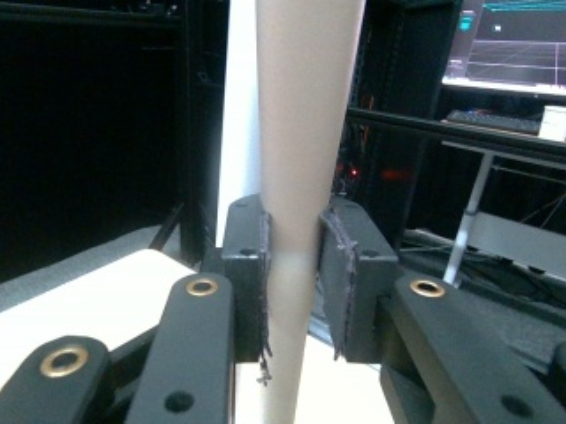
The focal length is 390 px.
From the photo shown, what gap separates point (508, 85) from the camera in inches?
49.48

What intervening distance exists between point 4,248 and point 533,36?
1.80m

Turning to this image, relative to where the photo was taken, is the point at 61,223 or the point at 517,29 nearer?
the point at 517,29

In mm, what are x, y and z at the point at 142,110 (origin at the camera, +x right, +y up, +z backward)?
(-545, 394, -1447)

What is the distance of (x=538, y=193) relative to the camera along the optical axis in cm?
150.5

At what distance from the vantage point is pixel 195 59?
1196 millimetres

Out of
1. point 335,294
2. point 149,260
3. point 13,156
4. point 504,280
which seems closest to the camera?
point 335,294

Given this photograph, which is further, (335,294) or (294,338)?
(294,338)

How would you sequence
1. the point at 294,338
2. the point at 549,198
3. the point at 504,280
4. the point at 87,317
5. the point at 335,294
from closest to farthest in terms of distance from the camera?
1. the point at 335,294
2. the point at 294,338
3. the point at 87,317
4. the point at 549,198
5. the point at 504,280

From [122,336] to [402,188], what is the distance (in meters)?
1.48

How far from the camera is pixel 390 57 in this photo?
1.72 metres

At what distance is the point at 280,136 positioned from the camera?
0.263 ft

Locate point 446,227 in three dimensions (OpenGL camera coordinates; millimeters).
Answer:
(777, -72, -1899)

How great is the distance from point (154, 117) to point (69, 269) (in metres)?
0.74

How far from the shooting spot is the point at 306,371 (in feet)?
1.49

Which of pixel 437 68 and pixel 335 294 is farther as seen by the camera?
pixel 437 68

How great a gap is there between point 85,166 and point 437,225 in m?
1.59

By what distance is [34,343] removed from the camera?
449 mm

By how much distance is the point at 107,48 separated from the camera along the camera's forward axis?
126.1 centimetres

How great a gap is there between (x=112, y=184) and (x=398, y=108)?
1204 millimetres

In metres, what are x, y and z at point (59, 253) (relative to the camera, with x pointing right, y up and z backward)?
(-0.847, -0.157, -1.389)

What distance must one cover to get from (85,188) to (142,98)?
0.40m

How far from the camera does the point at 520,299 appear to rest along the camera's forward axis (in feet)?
5.30
